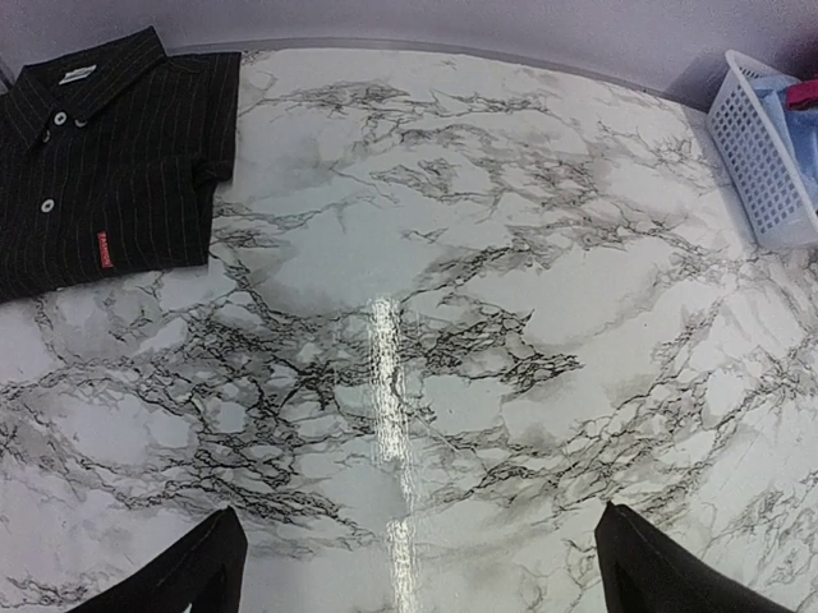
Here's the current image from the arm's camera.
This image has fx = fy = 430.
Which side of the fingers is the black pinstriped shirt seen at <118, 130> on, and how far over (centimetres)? Left: 24.2 centimetres.
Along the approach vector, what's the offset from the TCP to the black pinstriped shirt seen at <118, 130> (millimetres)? Around 241 millimetres.
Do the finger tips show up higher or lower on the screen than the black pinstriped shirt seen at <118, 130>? Lower.
